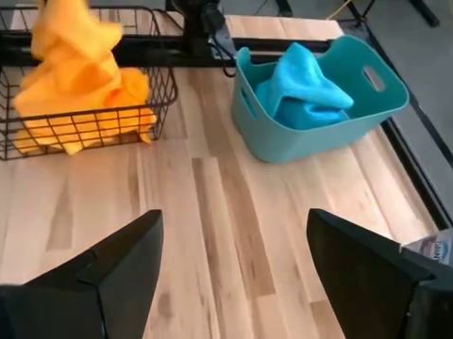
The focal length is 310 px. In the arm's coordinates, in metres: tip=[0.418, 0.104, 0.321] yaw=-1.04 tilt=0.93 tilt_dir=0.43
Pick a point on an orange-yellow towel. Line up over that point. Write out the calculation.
Orange-yellow towel: pixel (77, 83)
Spot straight below the gripper: (183, 323)
Offset right in the picture ≈ -0.180 m
Offset up in the picture ≈ 0.312 m
Picture right, in the arm's axes = (cos(yaw), sin(yaw)) = (cos(-1.04), sin(-1.04)) = (0.506, -0.862)
Picture up, in the arm's axes = (-sin(yaw), cos(yaw)) = (0.862, 0.506)
Move = offset right × picture right + offset up × picture up = -0.180 × (0.506, -0.862) + 0.312 × (0.862, 0.506) = (0.178, 0.313) m
Goal = tip + move = (0.418, 0.104) + (0.178, 0.313) = (0.596, 0.417) m
Length of the move = √(0.178² + 0.313²) = 0.360 m
Lined up before moving (within 0.02 m)? 0.360 ≥ 0.02, so no
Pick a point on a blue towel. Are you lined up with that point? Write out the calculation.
Blue towel: pixel (304, 100)
Spot straight below the gripper: (183, 323)
Offset right in the picture ≈ 0.160 m
Offset up in the picture ≈ 0.294 m
Picture right, in the arm's axes = (cos(yaw), sin(yaw)) = (cos(-1.04), sin(-1.04)) = (0.506, -0.862)
Picture up, in the arm's axes = (-sin(yaw), cos(yaw)) = (0.862, 0.506)
Move = offset right × picture right + offset up × picture up = 0.160 × (0.506, -0.862) + 0.294 × (0.862, 0.506) = (0.334, 0.011) m
Goal = tip + move = (0.418, 0.104) + (0.334, 0.011) = (0.752, 0.115) m
Length of the move = √(0.334² + 0.011²) = 0.334 m
Lined up (within 0.02 m)? 0.334 ≥ 0.02, so no
